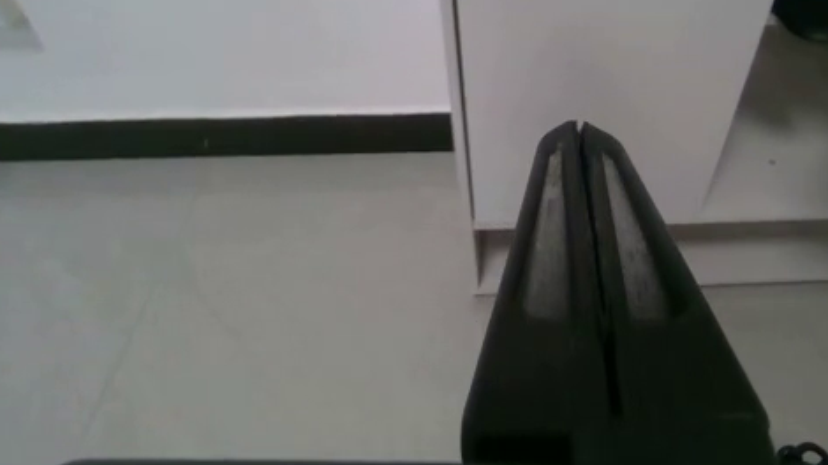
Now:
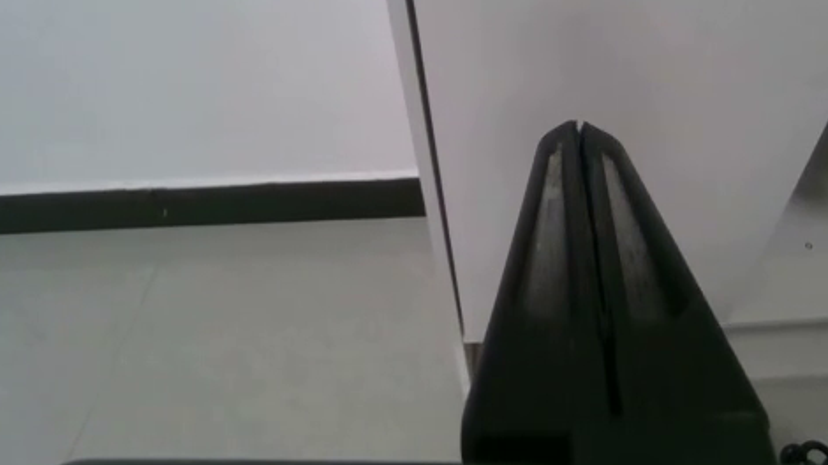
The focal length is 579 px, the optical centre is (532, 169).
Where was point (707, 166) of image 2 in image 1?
[679, 53]
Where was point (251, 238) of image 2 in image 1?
[284, 166]
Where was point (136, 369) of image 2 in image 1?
[189, 268]
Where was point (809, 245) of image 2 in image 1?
[771, 158]
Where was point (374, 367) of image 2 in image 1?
[397, 268]
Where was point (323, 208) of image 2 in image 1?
[348, 140]
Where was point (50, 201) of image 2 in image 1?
[107, 130]
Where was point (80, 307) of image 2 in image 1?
[135, 220]
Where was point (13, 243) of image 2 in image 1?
[71, 169]
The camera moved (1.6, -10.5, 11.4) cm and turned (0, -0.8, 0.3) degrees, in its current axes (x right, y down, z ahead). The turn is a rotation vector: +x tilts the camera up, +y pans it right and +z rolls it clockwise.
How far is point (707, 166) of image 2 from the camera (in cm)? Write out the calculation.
Same point in image 1: (679, 53)
Lens distortion: small
With the camera's turn undone = (679, 53) rotated by (0, 0.8, -0.3) degrees = (687, 52)
Parallax in y = 52 − 166 = -114 px
Pixels from centre = 52 − 169 = -117 px
Depth = (focal length × move down − pixels from centre × move ahead) / parallax = (579 × (-10.5) − (-117) × 11.4) / (-114) = (-6079.5 − (-1333.8)) / (-114) = -4745.7 / (-114) = 41.6 cm
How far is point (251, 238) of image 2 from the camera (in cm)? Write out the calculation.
Same point in image 1: (284, 166)
Lens distortion: small
With the camera's turn undone = (284, 166) rotated by (0, 0.8, -0.3) degrees = (293, 167)
Parallax in y = 167 − 238 = -71 px
Pixels from centre = 167 − 169 = -2 px
Depth = (focal length × move down − pixels from centre × move ahead) / parallax = (579 × (-10.5) − (-2) × 11.4) / (-71) = (-6079.5 − (-22.8)) / (-71) = -6056.7 / (-71) = 85.3 cm
